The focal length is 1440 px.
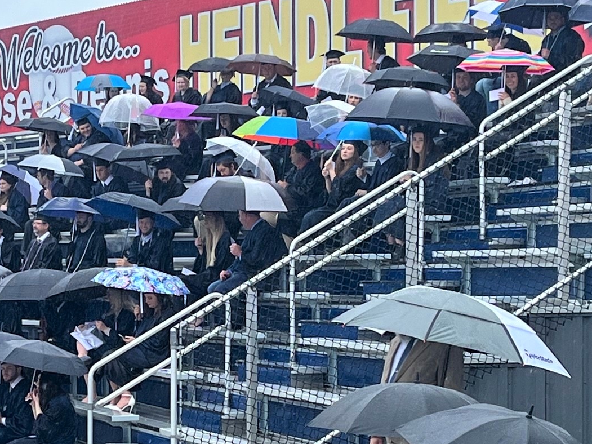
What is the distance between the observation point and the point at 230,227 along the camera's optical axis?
552 inches

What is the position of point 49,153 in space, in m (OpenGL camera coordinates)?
(-3.17, 0.89, -18.44)

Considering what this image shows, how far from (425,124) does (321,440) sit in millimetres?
3946

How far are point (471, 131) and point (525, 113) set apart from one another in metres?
2.21

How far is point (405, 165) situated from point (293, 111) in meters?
3.67

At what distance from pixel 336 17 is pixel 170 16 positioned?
13.2 ft

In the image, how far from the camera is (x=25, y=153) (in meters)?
24.3

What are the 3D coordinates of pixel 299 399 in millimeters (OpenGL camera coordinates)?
(25, -1257, -10172)

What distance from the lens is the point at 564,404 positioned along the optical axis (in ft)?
34.1

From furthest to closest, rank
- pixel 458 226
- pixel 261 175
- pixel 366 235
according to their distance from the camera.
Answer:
pixel 261 175 > pixel 458 226 > pixel 366 235

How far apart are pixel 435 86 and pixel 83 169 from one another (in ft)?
15.6

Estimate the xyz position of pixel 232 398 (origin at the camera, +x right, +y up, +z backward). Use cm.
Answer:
(-46, -131, -1061)

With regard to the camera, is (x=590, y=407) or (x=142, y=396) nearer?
(x=590, y=407)

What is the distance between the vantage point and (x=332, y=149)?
1487cm

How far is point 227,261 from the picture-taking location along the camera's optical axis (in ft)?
43.2

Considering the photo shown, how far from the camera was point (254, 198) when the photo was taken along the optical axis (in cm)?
1274

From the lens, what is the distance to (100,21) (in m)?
25.6

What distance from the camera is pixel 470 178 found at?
11.0m

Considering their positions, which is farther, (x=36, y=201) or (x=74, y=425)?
(x=36, y=201)

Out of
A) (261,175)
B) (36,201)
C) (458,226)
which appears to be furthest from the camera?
(36,201)

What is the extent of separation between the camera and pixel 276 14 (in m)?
22.2

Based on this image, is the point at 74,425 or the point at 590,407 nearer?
the point at 590,407

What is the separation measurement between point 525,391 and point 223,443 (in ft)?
7.09
